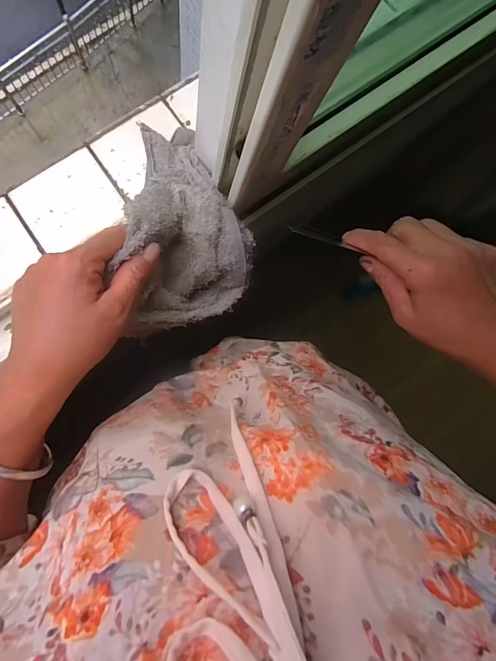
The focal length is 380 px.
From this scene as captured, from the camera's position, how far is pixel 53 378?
0.768ft

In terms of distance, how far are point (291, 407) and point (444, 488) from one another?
3.74 inches

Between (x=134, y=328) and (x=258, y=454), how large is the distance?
0.16 m

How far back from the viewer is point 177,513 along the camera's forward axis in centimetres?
21.2

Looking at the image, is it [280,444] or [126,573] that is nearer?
[126,573]

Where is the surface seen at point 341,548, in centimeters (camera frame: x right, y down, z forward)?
(4.1, 9.8, 19.7)

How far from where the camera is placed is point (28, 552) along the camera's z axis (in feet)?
0.70

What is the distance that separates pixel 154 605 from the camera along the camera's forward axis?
183 millimetres

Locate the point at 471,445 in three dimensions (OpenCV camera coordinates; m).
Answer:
(0.610, 0.301, 1.175)

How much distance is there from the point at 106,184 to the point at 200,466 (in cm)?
30.2

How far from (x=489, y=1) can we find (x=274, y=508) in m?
0.52

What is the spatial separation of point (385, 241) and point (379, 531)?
0.647ft

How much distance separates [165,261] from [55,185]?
0.554ft

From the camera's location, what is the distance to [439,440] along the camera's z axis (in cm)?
125.3

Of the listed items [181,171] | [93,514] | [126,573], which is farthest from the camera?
[181,171]

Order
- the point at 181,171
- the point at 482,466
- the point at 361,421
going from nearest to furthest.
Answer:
the point at 361,421, the point at 181,171, the point at 482,466

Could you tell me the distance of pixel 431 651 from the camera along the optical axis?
0.560 feet

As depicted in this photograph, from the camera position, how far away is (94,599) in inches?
7.37

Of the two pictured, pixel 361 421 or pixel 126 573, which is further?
pixel 361 421

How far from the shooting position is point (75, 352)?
0.24 metres

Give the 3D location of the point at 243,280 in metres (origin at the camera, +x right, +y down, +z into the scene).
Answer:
(-0.006, -0.048, 0.340)

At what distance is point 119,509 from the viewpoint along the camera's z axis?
0.706 feet

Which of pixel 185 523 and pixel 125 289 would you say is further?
pixel 125 289
